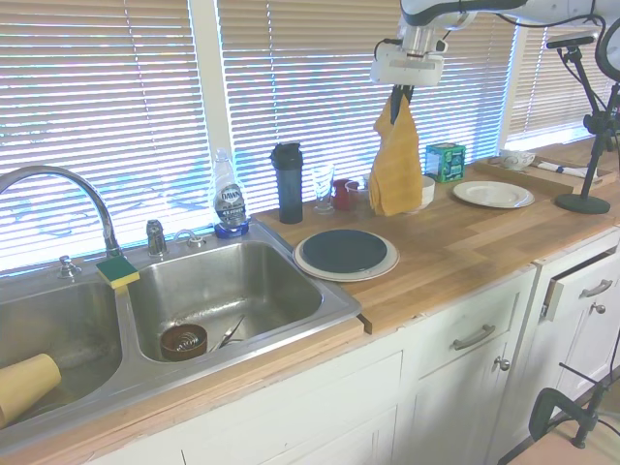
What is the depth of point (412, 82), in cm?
95.0
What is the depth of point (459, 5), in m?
0.694
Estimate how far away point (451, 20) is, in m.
0.788
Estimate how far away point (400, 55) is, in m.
0.899
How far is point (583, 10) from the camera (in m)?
0.595
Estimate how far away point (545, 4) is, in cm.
62.5
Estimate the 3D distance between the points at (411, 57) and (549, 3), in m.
0.322
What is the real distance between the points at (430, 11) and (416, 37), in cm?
14.0
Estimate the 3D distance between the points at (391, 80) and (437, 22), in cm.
16.7
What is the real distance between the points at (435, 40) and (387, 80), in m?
0.139
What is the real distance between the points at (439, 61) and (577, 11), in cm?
37.0
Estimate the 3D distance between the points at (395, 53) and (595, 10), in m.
0.393
